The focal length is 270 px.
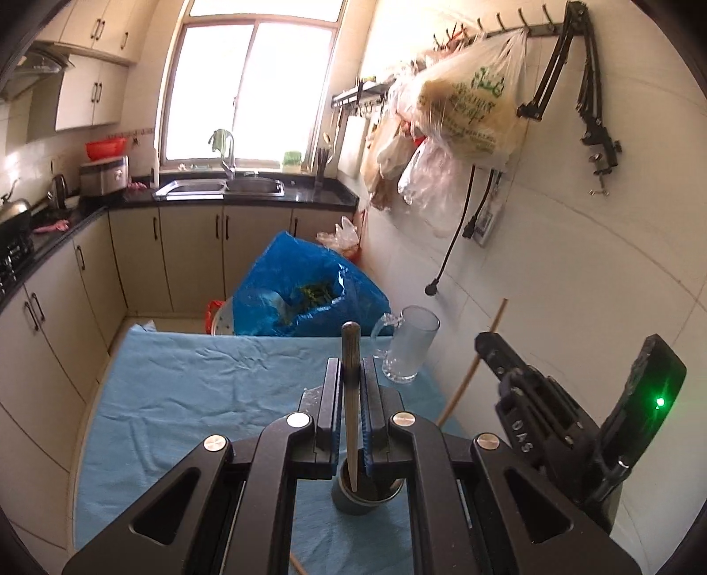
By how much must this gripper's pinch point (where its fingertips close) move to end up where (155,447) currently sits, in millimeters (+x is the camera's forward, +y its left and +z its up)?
(169, 314, -210)

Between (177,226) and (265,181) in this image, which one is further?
(265,181)

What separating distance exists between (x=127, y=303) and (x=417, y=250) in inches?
69.02

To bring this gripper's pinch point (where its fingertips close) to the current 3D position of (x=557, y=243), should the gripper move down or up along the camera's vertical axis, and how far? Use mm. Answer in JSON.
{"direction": "up", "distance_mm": 129}

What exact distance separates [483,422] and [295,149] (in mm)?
1922

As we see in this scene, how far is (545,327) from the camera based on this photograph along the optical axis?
41.2 centimetres

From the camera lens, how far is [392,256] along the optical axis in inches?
40.57

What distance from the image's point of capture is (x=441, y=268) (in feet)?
2.314

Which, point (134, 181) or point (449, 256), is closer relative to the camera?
point (449, 256)

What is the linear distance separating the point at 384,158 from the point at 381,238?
365 millimetres

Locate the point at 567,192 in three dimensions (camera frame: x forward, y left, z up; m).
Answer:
(0.348, -0.392, 0.186)

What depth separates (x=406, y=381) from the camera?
55.9cm

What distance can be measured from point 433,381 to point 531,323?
25.2 cm

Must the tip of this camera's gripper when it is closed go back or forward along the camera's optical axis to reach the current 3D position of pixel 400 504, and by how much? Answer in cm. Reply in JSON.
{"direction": "forward", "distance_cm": 19.6}

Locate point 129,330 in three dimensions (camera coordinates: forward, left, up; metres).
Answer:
(0.477, 0.518, -0.082)

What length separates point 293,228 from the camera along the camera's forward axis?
4.600 ft

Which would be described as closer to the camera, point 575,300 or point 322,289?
point 575,300

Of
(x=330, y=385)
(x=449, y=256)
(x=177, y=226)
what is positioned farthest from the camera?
(x=177, y=226)

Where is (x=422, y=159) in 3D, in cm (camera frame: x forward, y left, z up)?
(58.2, -17.3, 33.1)

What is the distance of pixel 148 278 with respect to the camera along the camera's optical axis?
4.251 ft

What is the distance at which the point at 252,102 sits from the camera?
1.431 m

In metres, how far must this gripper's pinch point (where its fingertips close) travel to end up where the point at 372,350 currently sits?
0.499

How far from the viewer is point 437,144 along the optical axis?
51.1 centimetres

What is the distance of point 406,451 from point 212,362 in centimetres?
52.0

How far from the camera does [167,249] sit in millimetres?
1242

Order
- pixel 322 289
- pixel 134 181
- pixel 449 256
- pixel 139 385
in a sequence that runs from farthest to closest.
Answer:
pixel 134 181 → pixel 322 289 → pixel 449 256 → pixel 139 385

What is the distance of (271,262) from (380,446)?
0.735m
